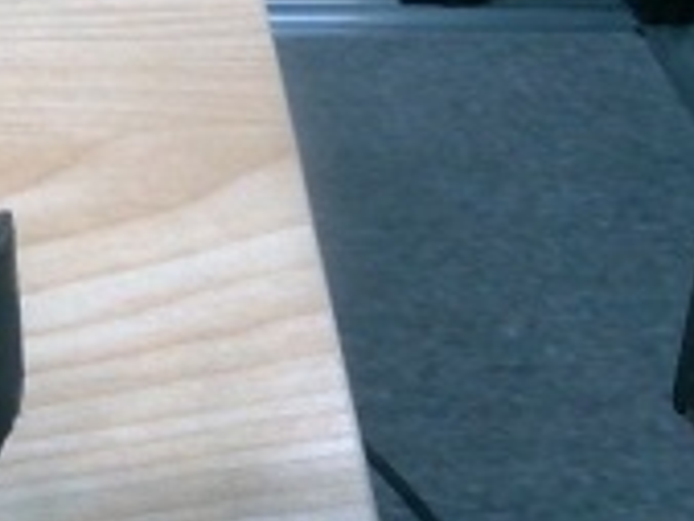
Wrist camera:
How far away does point column 371, row 506 sit from the point where this was shot? Use mm. Approx. 132 millimetres.
From where this photo was taken, how far away is point column 383, row 239? Use mm. Approx. 1004 millimetres.
Would point column 556, row 408 be more than 2100 millimetres from the camera in this shot? No.
Point column 314, row 59 from point column 650, row 22, distance? Use mm. Approx. 501 millimetres.
What's the depth of point column 211, row 322 in this frame? Use mm. Approx. 152 millimetres.
Check if point column 108, row 457 is closer to camera than point column 650, row 22. Yes.
